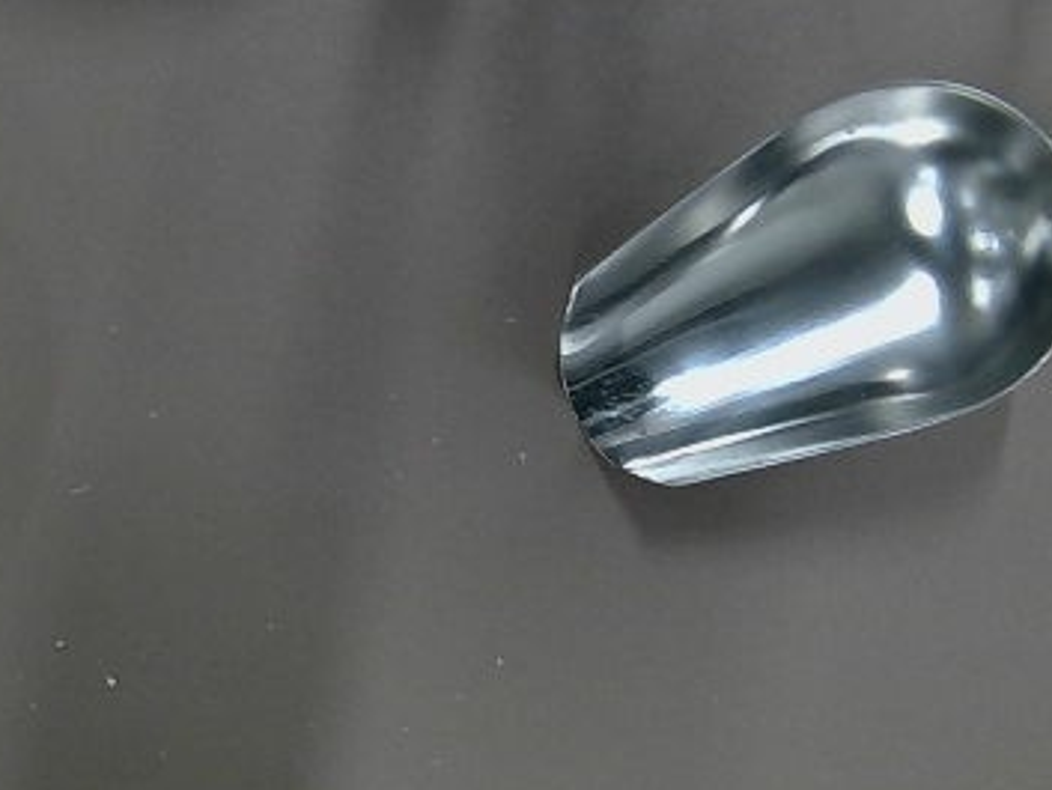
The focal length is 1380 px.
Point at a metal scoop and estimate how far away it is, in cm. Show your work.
Pixel: (877, 272)
Endpoints: (918, 84), (1000, 395)
Size in pixels = sqrt((1000 - 918)^2 + (395 - 84)^2) = 322 px
Physical size: about 9.1 cm
Depth = focal length * physical size / size in pixels = 1380 * 9.1 / 322 = 39.0 cm
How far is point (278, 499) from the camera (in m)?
0.423
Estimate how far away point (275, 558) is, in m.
0.421
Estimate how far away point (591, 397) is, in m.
0.413
